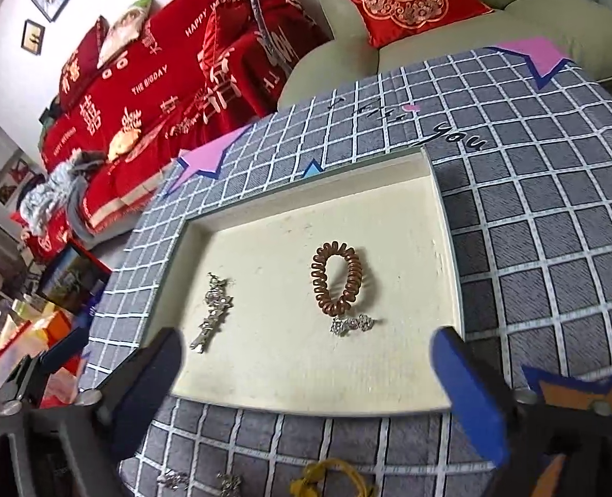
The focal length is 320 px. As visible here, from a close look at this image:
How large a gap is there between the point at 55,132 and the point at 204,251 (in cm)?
262.3

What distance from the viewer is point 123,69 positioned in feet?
4.674

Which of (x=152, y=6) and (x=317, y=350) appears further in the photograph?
(x=152, y=6)

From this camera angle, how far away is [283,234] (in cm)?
32.2

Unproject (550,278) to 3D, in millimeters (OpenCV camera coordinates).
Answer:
(168, 21, 171)

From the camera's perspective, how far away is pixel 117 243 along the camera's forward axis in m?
1.775

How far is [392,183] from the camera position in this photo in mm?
288

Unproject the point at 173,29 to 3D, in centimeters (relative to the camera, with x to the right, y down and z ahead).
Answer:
(-68.6, -112.7, 124.8)

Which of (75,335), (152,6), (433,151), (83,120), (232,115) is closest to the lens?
(75,335)

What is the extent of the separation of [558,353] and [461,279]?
0.090 metres

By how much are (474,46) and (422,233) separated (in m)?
0.634

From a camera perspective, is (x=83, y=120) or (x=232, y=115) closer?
(x=232, y=115)

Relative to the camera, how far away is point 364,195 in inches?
11.76

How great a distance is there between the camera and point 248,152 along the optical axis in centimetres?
47.9

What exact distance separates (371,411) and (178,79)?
174.7 cm

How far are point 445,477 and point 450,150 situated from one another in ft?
0.915

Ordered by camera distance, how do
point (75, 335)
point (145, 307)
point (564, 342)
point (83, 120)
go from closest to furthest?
point (564, 342), point (75, 335), point (145, 307), point (83, 120)

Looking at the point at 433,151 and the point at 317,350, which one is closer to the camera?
the point at 317,350

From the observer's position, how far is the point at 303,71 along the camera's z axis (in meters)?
0.744

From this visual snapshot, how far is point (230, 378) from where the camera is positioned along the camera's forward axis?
25.1cm

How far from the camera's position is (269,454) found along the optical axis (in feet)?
0.644

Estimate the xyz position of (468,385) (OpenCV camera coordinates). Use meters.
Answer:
(0.049, 0.041, 0.080)

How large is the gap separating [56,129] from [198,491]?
9.139ft
